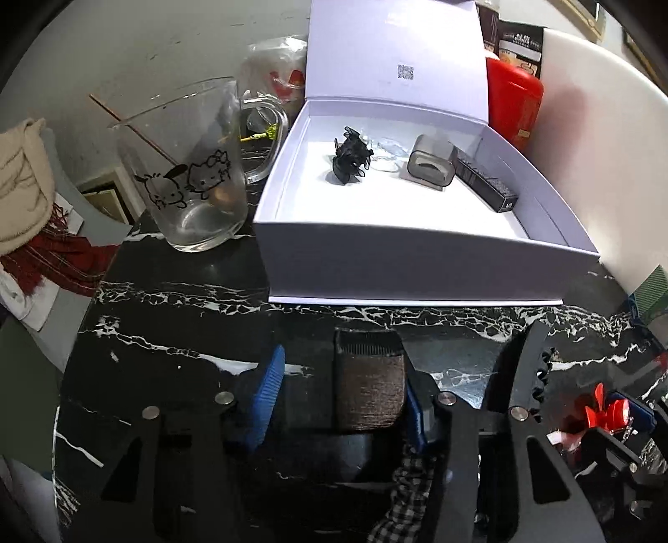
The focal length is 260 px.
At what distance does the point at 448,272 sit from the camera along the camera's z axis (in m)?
0.124

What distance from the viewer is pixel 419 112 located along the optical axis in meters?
0.235

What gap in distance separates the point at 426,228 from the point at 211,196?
123 mm

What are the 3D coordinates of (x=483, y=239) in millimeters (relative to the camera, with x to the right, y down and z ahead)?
(69, -20, 103)

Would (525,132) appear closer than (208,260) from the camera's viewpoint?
No

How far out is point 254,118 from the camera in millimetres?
273

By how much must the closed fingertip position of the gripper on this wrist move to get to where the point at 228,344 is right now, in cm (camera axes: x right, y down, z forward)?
(-5.8, 0.0, 0.0)

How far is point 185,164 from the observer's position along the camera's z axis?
4.35 inches

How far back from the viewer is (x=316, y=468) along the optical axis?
0.311 feet

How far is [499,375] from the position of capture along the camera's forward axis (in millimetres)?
120

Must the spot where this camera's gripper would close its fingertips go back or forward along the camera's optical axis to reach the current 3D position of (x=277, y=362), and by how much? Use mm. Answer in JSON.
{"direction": "back", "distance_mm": 28}

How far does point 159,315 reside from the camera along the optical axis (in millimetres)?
139

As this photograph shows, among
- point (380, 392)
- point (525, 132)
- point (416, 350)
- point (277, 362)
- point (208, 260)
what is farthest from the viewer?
point (525, 132)

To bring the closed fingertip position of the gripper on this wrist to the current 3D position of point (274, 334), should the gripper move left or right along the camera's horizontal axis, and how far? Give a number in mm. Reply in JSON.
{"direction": "left", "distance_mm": 32}

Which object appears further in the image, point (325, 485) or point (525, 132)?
point (525, 132)

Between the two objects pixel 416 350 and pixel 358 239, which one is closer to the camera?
pixel 358 239

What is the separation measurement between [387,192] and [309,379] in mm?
167

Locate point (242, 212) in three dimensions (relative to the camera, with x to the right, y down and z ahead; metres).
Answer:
(-0.066, -0.051, 0.175)

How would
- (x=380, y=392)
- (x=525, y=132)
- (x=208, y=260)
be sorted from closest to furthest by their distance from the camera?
(x=380, y=392), (x=208, y=260), (x=525, y=132)

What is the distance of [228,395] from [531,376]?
0.144 meters

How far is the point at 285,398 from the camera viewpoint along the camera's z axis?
11.5 centimetres

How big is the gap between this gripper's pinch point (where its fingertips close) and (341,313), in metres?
0.023

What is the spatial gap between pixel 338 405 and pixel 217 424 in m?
0.042

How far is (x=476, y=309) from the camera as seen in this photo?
147 mm

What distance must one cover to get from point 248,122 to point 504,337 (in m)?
0.368

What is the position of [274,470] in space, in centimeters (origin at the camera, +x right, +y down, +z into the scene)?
(-2.7, 8.7, 9.3)

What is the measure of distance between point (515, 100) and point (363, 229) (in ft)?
1.031
